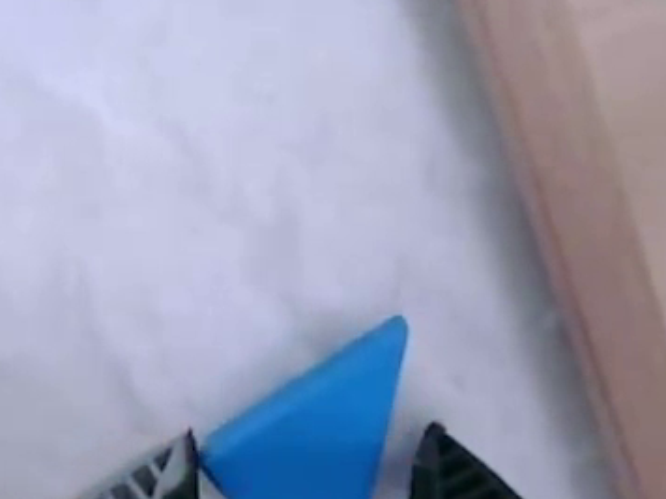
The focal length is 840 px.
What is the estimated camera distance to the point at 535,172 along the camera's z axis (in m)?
0.11

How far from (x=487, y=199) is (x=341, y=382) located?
0.100 ft

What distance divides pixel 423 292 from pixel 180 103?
0.134 feet

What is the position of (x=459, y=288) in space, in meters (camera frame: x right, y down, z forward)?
(0.017, 0.005, 0.116)

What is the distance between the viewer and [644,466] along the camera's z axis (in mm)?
121

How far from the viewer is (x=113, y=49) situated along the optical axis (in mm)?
108

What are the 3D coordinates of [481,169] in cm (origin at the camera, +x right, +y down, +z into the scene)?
(1.9, -1.0, 11.2)

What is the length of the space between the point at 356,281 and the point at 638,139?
0.04 meters

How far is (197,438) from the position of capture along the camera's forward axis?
0.12 m

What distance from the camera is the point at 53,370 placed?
11.4 cm

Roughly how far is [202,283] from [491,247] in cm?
3.9

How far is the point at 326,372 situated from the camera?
0.366ft

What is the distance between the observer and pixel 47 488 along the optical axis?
0.384ft

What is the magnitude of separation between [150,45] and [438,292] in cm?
5.0

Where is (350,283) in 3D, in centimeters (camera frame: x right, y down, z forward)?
(0.2, 0.5, 11.5)

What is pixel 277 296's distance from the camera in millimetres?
115

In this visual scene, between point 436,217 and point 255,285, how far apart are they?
2.6cm

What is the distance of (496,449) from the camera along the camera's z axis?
4.76 inches
